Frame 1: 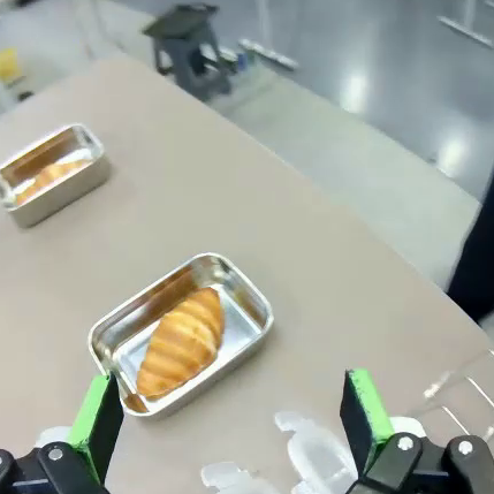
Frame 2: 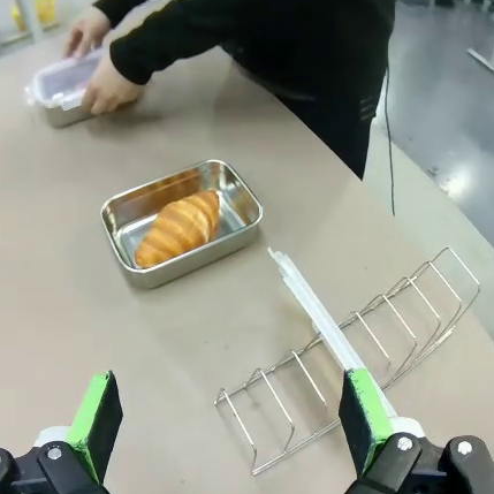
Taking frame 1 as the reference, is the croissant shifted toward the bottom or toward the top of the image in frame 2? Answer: toward the top
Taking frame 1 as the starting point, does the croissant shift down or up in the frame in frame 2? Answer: up
